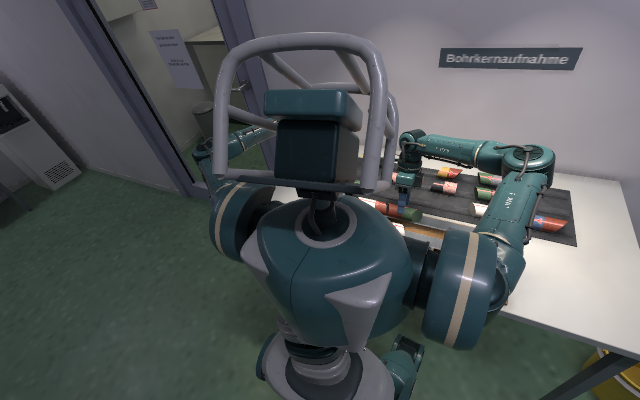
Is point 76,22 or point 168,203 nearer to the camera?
point 76,22

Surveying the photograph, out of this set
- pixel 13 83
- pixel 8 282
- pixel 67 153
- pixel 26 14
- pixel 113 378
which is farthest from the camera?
pixel 67 153

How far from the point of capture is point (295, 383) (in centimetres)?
62.6

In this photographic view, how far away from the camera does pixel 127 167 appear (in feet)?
8.80

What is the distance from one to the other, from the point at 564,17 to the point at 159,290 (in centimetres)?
227.6

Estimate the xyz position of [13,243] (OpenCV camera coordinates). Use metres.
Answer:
(-2.566, 0.364, 2.434)

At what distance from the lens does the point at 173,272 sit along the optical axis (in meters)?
1.97

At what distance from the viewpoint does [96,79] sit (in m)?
1.92

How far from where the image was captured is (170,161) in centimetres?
227.2

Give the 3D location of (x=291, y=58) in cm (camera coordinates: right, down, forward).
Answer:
(-11.6, -57.6, 118.4)

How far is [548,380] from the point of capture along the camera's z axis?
1.25 meters

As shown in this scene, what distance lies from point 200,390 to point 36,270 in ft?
5.75

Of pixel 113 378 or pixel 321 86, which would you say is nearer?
pixel 321 86

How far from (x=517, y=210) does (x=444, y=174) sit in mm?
576

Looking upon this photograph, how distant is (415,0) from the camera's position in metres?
0.87

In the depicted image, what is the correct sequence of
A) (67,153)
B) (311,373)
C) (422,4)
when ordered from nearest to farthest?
1. (311,373)
2. (422,4)
3. (67,153)

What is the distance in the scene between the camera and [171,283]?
1.91 metres

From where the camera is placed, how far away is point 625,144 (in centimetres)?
88.3

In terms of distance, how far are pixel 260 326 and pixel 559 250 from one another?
139.4 centimetres

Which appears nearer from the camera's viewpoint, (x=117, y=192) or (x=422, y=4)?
(x=422, y=4)

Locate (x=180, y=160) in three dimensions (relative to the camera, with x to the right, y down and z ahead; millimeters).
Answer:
(-1071, -303, 2232)

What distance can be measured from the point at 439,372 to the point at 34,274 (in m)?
2.78

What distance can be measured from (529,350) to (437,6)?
148.8 centimetres
